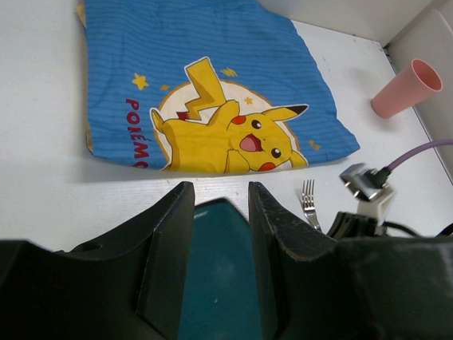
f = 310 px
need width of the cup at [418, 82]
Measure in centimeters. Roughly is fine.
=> roughly 7 cm
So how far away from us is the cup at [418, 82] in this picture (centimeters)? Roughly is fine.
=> roughly 63 cm
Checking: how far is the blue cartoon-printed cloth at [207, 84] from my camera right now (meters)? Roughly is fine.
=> roughly 0.54 m
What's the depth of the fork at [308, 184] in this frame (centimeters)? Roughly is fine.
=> roughly 54 cm
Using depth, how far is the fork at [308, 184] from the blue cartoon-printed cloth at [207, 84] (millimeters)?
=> roughly 246 mm
